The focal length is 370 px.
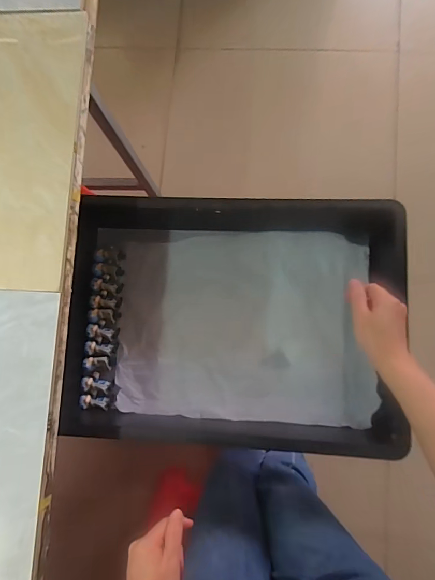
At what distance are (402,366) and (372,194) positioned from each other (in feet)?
3.169

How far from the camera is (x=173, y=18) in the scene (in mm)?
1374

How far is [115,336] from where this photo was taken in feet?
2.359

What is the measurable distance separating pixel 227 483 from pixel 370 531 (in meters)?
0.720

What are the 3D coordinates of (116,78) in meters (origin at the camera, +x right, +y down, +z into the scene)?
(-0.380, -0.796, 1.377)

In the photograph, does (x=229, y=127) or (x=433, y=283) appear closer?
(x=229, y=127)

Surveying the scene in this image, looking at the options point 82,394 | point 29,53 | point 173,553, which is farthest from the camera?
point 82,394

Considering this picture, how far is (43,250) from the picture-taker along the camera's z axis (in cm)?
47.7

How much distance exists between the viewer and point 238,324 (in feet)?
2.299

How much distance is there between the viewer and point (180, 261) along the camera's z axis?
2.400 feet

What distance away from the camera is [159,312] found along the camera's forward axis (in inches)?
28.79

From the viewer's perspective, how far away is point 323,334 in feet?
2.325

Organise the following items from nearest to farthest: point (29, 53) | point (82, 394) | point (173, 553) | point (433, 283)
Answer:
point (173, 553) → point (29, 53) → point (82, 394) → point (433, 283)

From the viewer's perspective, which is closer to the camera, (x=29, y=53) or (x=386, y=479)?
(x=29, y=53)

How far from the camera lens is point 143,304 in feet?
2.416

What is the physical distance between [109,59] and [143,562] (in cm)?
154.8

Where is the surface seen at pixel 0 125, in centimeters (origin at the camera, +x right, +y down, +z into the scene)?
(-30.2, -22.9, 50.8)

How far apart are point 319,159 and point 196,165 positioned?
16.85 inches

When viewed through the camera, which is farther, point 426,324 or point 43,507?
point 426,324

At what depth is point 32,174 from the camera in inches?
19.49

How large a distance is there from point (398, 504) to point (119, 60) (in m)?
1.781

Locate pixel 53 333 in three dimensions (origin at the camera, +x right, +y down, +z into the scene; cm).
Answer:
(-20.8, 5.5, 46.3)

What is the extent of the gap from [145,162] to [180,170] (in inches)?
5.14
